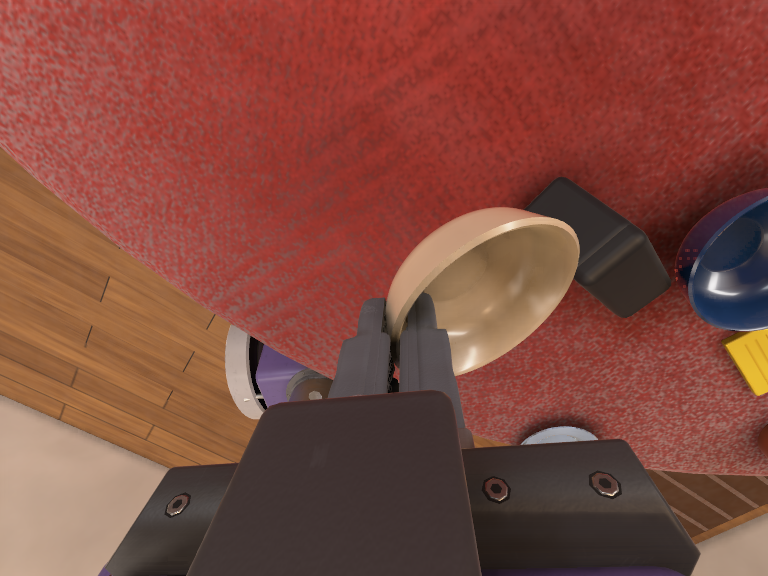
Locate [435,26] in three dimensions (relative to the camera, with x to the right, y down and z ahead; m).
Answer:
(0.037, -0.186, 0.246)

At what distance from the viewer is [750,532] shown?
5.320 ft

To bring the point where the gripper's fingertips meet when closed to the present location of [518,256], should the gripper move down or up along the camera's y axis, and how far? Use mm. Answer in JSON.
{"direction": "up", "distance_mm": 30}

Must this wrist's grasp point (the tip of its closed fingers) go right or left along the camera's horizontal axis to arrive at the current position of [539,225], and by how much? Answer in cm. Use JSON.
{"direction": "right", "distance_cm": 4.6}

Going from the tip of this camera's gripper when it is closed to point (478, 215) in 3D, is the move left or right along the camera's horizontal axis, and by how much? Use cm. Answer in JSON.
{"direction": "right", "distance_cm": 2.6}

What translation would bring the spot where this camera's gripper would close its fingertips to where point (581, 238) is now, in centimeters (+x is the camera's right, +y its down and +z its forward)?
(13.0, -5.0, 8.4)

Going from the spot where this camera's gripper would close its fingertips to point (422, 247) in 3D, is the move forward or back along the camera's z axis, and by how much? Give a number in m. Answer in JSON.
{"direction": "back", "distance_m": 0.031}

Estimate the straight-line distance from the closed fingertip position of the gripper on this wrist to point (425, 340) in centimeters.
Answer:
4.1

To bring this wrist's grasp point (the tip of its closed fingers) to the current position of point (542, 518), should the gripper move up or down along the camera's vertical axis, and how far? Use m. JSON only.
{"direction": "down", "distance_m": 0.021}

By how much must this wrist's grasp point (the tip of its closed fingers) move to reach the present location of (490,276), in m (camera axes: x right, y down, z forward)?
(0.046, -0.021, 0.015)

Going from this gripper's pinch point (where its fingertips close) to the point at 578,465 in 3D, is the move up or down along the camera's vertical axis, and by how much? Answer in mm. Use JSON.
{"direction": "down", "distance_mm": 16}

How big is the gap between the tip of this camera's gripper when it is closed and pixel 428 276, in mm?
47

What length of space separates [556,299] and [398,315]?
0.282 feet

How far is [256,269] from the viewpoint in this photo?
342mm

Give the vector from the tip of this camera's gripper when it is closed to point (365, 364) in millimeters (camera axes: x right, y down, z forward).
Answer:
(-14, 9, -46)

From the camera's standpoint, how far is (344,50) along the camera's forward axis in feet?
0.837

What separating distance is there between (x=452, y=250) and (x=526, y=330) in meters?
0.085

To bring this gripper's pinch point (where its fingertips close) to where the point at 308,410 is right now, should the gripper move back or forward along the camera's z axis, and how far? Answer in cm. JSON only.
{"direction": "back", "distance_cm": 10.3}

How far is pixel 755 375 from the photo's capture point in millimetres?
357

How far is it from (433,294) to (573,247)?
0.062 m
